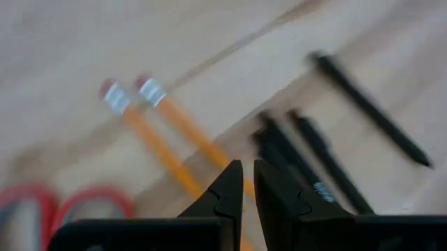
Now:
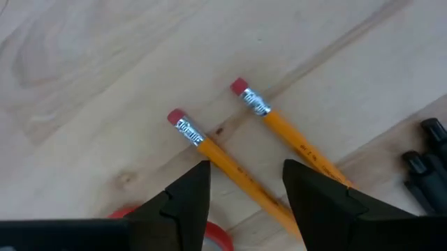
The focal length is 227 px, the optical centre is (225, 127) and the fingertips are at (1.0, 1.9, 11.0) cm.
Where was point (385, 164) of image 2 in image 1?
[243, 142]
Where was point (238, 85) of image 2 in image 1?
[141, 78]
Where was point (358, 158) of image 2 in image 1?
[225, 138]
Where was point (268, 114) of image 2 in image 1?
[163, 100]
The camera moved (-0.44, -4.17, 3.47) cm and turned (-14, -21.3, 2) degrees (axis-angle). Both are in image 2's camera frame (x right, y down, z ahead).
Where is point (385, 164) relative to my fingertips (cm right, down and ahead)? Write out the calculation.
Match in image 1: (243, 142)
Lens distortion: small
Without the rotation = (243, 142) rotated by (14, 21.3, -2) degrees = (336, 82)
Disparity in y = 82 − 164 = -82 px
Pixels from centre = 82 − 127 = -45 px
Depth = (focal length × move down − pixels from centre × move ahead) / disparity = (227 × (-4.17) − (-45) × 3.47) / (-82) = (-946.59 − (-156.15)) / (-82) = -790.44 / (-82) = 9.6 cm
Right of the camera = (x − centre x) × depth / focal length = (385 − 225) × 9.6 / 227 = 6.8 cm
Down from the camera = (y − centre y) × depth / focal length = (164 − 127) × 9.6 / 227 = 1.6 cm
From the fingertips = (right, down, depth) − fingertips = (6.8, 1.6, 9.6) − (1.0, 1.9, 11.0) = (5.8, -0.3, -1.4) cm
Between the fingers? no
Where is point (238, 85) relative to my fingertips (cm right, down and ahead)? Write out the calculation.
Match in image 1: (141, 78)
Lens distortion: small
Without the rotation = (141, 78) rotated by (14, 21.3, -2) degrees = (224, 22)
Disparity in y = 22 − 85 = -63 px
Pixels from centre = 22 − 127 = -105 px
Depth = (focal length × move down − pixels from centre × move ahead) / disparity = (227 × (-4.17) − (-105) × 3.47) / (-63) = (-946.59 − (-364.35)) / (-63) = -582.24 / (-63) = 9.2 cm
Right of the camera = (x − centre x) × depth / focal length = (238 − 225) × 9.2 / 227 = 0.5 cm
Down from the camera = (y − centre y) × depth / focal length = (85 − 127) × 9.2 / 227 = -1.7 cm
From the fingertips = (right, down, depth) − fingertips = (0.5, -1.7, 9.2) − (1.0, 1.9, 11.0) = (-0.5, -3.6, -1.8) cm
Between the fingers? no
